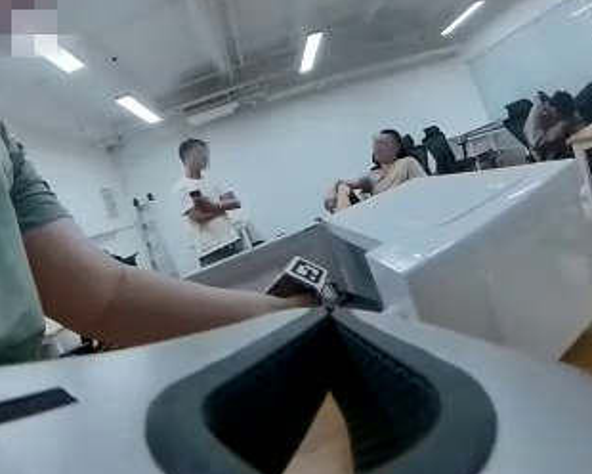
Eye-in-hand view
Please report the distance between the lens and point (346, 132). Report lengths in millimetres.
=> 5324
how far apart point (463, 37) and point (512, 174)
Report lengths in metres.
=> 6.772
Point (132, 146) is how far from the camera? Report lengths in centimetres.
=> 558.7
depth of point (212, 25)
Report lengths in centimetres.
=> 309.1
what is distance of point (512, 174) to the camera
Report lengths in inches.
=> 13.2
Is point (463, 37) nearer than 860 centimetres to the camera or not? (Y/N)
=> Y.
